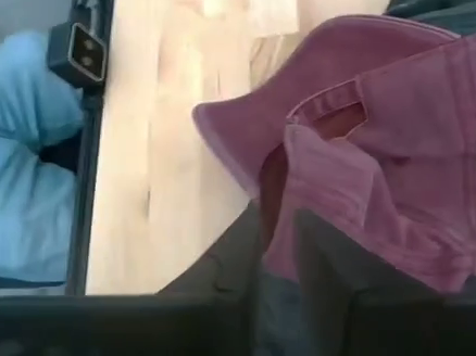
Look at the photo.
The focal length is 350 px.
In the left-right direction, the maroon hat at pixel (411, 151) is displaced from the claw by 9.2 cm to the right.
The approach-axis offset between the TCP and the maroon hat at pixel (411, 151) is 11.1 cm.
